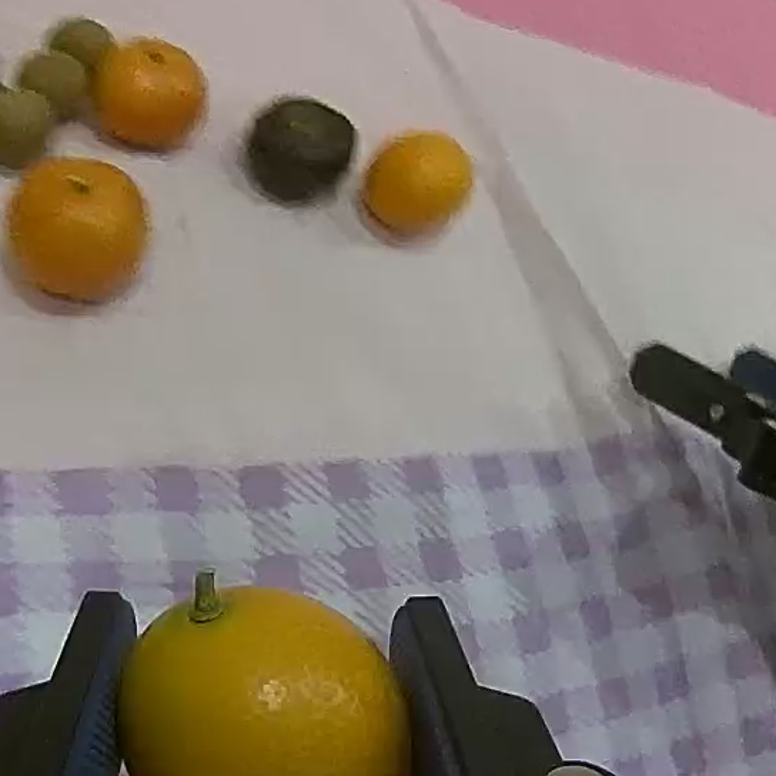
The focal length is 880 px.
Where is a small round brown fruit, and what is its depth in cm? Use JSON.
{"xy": [298, 141], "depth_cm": 28.7}
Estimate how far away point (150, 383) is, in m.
0.248
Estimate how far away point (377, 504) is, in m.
0.255
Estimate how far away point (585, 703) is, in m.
0.245
